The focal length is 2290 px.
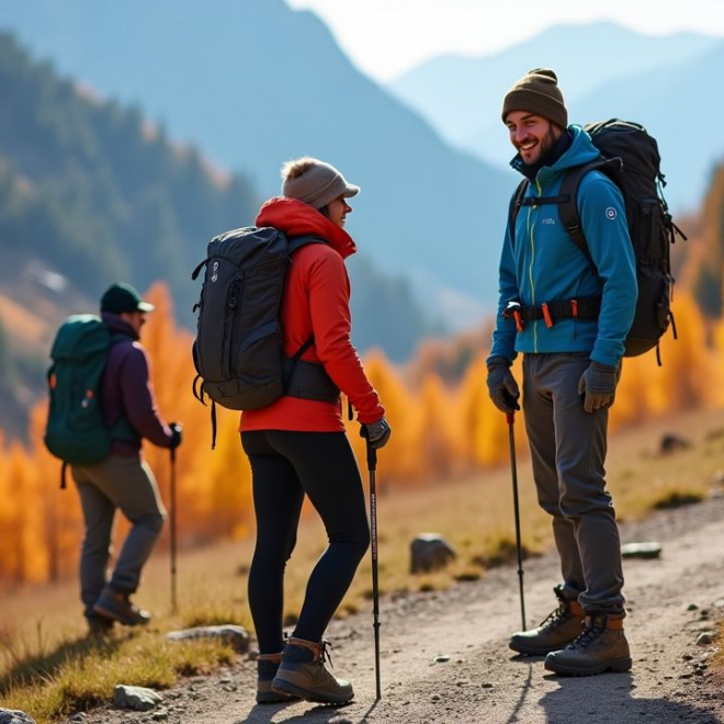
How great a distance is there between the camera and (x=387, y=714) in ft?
36.2

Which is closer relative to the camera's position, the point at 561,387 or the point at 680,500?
the point at 561,387

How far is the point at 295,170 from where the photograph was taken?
1174cm

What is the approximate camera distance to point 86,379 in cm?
1786

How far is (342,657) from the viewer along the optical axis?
14844 mm

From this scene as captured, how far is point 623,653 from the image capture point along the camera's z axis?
11.9 m

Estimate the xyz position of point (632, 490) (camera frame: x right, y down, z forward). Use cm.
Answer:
(366, 174, 3091)

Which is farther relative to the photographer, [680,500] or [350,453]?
[680,500]

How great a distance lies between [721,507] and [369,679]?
13060mm

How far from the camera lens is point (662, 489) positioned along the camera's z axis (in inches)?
1107

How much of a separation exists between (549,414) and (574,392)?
711mm

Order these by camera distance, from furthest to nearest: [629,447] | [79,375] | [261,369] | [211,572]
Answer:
[629,447]
[211,572]
[79,375]
[261,369]

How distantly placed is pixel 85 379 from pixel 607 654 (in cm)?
714

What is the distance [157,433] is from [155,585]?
47.8 feet

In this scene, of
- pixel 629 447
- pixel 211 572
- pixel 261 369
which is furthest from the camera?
pixel 629 447

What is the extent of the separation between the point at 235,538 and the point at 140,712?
204 ft

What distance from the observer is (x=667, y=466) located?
3709 cm

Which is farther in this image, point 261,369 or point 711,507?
point 711,507

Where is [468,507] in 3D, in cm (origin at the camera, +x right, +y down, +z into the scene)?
(174, 237, 3719)

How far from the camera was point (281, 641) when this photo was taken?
11.9 metres

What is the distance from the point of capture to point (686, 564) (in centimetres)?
1914

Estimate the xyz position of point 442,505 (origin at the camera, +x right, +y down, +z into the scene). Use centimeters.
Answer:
(173, 307, 4897)

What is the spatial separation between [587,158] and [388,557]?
12.0 metres
